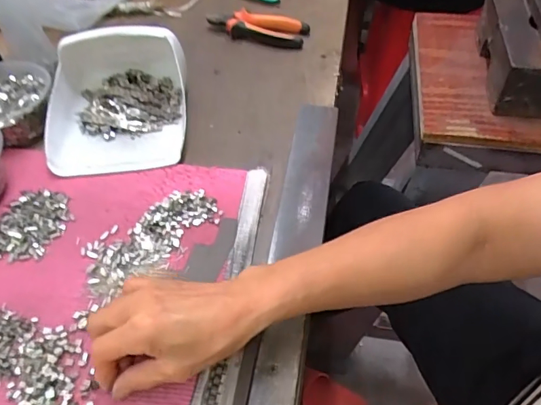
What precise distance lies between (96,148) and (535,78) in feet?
1.760

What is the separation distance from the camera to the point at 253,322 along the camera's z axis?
34.5 centimetres

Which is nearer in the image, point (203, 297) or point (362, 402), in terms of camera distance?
point (203, 297)

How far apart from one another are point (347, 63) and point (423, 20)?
2.612ft

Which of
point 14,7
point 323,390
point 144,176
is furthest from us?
point 323,390

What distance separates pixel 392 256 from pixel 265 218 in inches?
5.98

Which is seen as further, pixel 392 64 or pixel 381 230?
pixel 392 64

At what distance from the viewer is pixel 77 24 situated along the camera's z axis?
2.194 feet

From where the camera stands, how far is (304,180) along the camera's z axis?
19.66 inches

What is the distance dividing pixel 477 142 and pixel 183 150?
37.5 centimetres

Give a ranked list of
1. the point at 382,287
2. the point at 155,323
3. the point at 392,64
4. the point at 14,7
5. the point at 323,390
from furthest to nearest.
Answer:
the point at 392,64, the point at 323,390, the point at 14,7, the point at 382,287, the point at 155,323

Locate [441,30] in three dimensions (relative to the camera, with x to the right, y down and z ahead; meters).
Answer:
(0.284, -0.285, 0.740)

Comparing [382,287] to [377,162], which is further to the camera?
[377,162]

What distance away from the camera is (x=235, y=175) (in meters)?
0.497

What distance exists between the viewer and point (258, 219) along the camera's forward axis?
46.9 centimetres

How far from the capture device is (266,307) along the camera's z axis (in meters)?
0.349

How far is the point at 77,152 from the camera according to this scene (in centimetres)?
52.6

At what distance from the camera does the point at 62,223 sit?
0.470 metres

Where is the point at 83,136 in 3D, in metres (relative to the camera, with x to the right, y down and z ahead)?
(-0.215, -0.077, 0.541)

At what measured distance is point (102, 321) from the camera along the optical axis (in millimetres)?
356

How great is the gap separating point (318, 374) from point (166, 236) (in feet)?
2.276

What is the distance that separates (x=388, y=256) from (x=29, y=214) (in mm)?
349

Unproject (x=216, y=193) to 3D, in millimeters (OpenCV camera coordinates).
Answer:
(-55, -10, 485)
